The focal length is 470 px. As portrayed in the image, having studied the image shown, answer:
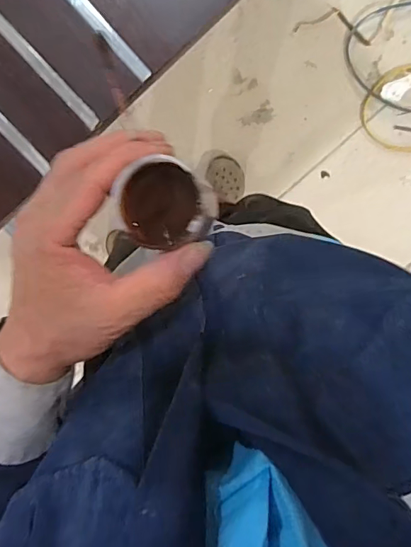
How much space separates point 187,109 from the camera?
3.901 feet

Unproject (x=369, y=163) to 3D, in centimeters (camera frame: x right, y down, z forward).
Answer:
(45.7, -32.2, 130.1)

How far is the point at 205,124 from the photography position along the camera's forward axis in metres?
1.225

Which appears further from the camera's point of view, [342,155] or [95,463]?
[342,155]

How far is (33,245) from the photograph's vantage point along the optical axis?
0.241m

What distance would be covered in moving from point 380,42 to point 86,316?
1.248m

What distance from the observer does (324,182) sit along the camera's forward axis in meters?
1.314

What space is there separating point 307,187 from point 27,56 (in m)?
1.097

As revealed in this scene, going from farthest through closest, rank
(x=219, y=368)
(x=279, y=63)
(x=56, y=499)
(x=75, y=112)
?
(x=279, y=63) → (x=75, y=112) → (x=219, y=368) → (x=56, y=499)

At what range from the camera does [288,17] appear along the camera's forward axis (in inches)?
45.42

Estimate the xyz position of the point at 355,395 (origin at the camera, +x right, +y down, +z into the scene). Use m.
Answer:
(0.072, 0.055, 0.245)

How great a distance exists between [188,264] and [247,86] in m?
1.111

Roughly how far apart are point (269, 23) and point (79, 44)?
1.026 meters

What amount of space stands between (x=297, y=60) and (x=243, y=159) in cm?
30.2

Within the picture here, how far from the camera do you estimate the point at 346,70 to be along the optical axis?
3.949 feet

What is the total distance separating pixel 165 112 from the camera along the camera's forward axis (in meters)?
1.180

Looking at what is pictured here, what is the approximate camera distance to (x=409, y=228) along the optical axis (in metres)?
1.369

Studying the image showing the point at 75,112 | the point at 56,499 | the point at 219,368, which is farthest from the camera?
the point at 75,112

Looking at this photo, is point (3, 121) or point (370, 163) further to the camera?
point (370, 163)

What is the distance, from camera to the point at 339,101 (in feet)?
4.042

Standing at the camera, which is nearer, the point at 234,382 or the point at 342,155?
the point at 234,382

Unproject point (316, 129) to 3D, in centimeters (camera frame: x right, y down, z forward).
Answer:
(30.4, -41.2, 126.2)

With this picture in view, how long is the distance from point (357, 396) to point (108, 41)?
268 mm
